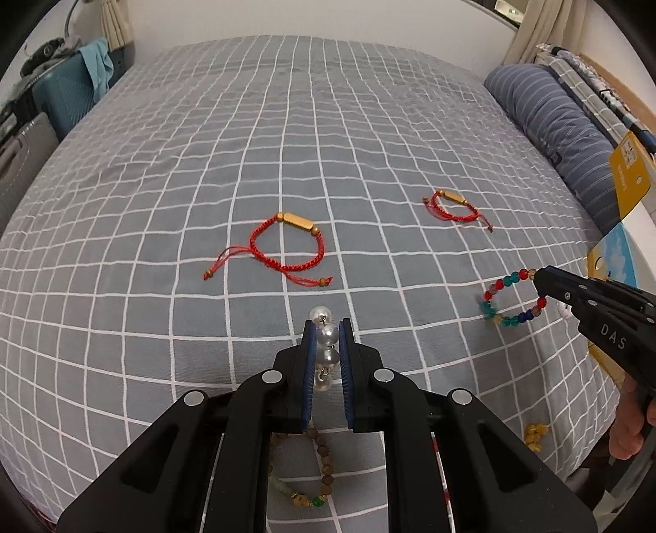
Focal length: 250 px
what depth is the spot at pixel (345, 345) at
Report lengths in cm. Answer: 9.1 centimetres.
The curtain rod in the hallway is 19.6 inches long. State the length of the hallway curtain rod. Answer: 19.6 inches
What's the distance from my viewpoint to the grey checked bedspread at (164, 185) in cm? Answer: 25.6 centimetres.
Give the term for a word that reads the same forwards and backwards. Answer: palindrome
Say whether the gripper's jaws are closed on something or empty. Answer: closed on something
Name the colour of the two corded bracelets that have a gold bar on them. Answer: red
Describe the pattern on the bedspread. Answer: It has a grid of thin white lines that form checks.
